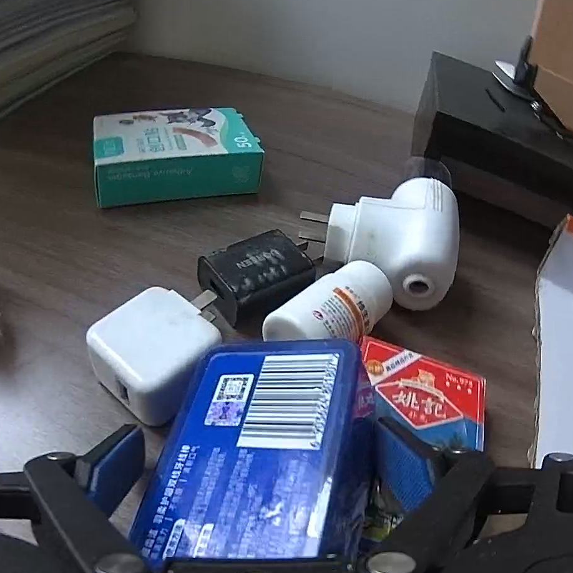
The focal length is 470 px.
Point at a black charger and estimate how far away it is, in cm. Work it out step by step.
Pixel: (258, 271)
Edges: (215, 293), (305, 254)
Span in the image = sqrt((305 - 215)^2 + (293 - 254)^2) = 98 px
Actual span: about 4.7 cm
Depth = focal length * actual span / span in the image = 470 * 4.7 / 98 = 22.5 cm
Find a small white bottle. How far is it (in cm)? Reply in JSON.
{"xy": [329, 306], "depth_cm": 18.4}
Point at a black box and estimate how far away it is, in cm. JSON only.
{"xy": [490, 144], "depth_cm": 24.0}
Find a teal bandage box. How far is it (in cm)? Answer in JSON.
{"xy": [177, 156], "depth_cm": 25.2}
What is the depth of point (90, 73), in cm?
42.4
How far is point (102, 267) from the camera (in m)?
0.23
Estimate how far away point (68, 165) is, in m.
0.29
